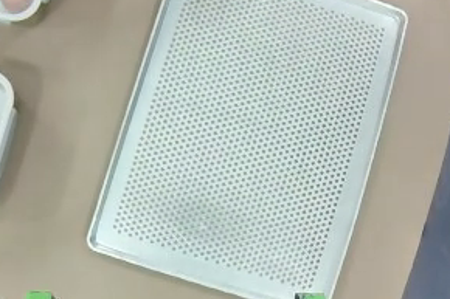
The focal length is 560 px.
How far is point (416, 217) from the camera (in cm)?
67.7
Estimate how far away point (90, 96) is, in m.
0.69
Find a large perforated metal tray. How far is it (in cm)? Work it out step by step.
Pixel: (245, 147)
Edges: (132, 93), (369, 166)
Span in the image = sqrt((369 - 132)**2 + (166 - 93)**2) = 248 px
Actual span ~ 30.9 cm
Distance = focal length * actual span / span in the image = 560 * 30.9 / 248 = 69.8 cm
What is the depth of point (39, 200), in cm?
68.7
